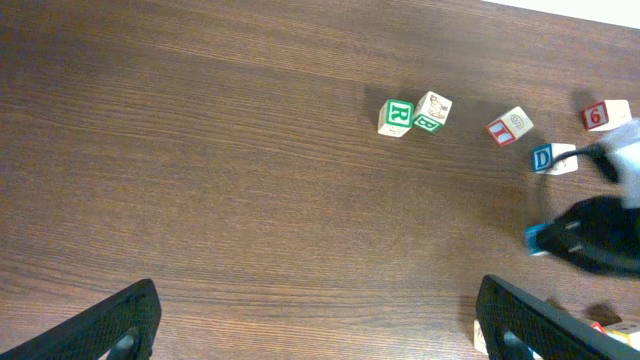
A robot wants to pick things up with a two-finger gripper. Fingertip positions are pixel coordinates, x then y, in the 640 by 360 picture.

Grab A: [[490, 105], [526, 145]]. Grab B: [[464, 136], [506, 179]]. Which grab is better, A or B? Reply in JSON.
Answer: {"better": "A", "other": "misses"}

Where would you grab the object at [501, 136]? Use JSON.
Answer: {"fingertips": [[483, 105], [521, 156]]}

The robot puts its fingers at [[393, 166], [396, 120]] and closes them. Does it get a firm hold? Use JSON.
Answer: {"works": false, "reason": "finger_hits_object"}

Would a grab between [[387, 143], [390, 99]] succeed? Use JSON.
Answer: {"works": true}

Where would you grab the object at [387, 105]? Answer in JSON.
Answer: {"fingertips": [[390, 149], [397, 95]]}

